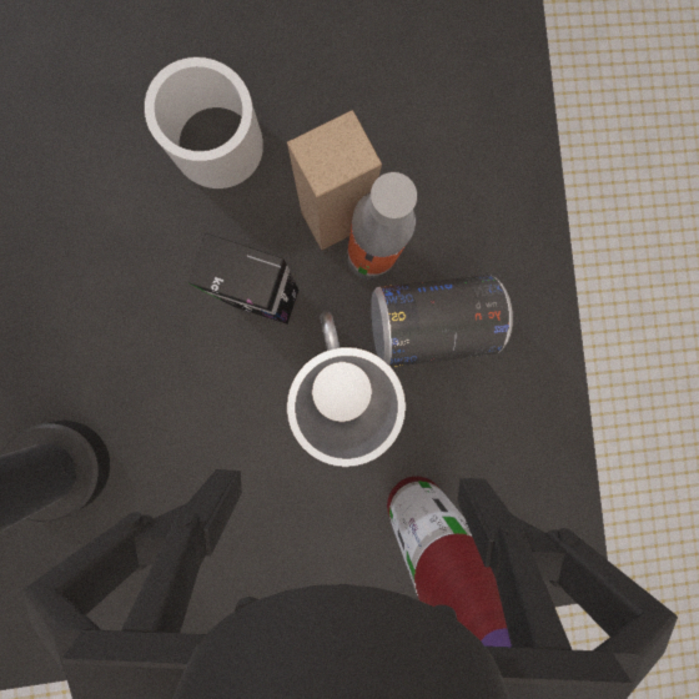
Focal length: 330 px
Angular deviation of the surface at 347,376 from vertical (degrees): 90
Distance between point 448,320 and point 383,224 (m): 0.096
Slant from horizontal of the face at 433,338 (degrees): 27
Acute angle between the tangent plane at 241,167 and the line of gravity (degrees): 0
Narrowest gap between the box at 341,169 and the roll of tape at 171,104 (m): 0.065
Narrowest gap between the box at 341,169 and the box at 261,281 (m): 0.047
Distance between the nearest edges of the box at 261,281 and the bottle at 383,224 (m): 0.057
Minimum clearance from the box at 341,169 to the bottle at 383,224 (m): 0.004
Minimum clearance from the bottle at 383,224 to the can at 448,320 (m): 0.016
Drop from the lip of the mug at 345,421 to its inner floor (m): 0.103
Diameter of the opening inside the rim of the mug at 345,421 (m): 0.073
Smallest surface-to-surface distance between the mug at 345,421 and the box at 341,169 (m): 0.071
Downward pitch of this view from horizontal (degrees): 87
